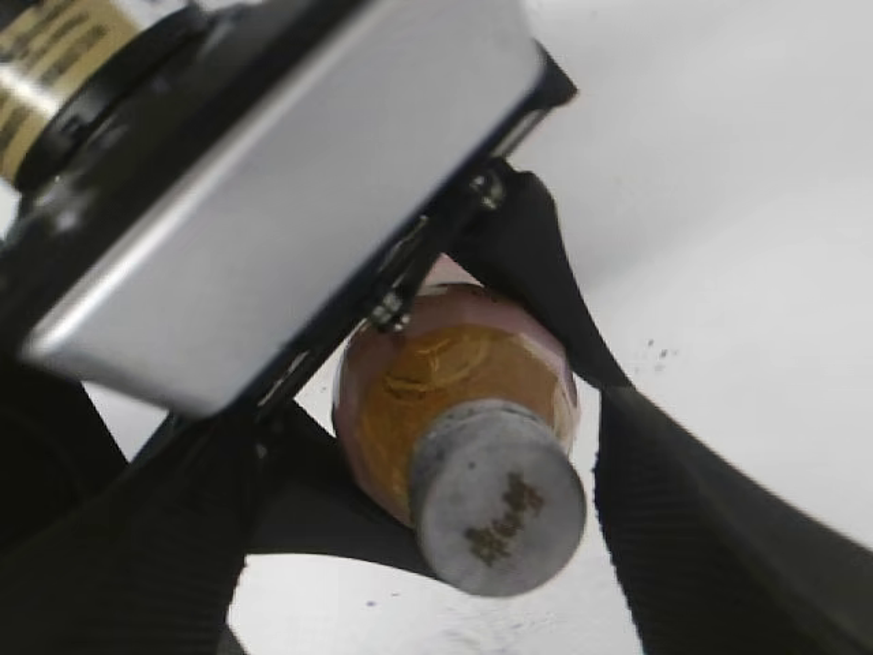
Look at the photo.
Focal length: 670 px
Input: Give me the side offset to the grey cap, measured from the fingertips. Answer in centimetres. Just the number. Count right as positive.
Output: 1.1
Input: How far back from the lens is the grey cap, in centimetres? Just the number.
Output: 11.6
